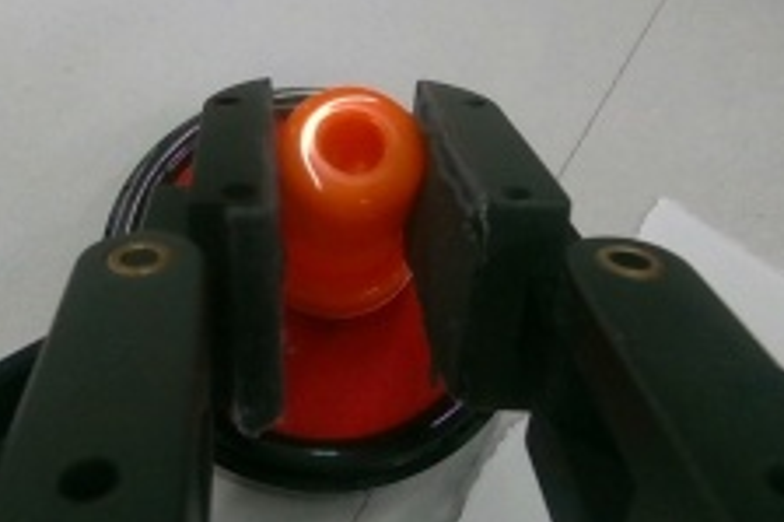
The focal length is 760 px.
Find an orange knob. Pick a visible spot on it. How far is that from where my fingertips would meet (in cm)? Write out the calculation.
Where the fingertips would meet: at (324, 188), depth ≈ 10.8 cm
Orange knob: at (348, 138), depth ≈ 10.4 cm
Ahead = object depth - fingertip depth = 10.4 - 10.8 = -0.4 cm
Right of the fingertips ≈ 0.3 cm
Down from the fingertips ≈ -0.7 cm
Distance = sqrt(ahead^2 + right^2 + down^2) = sqrt((-0.4)^2 + 0.3^2 + (-0.7)^2) = 0.9 cm
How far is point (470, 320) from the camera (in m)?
0.08
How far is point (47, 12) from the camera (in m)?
0.15
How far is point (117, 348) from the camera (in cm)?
6.3
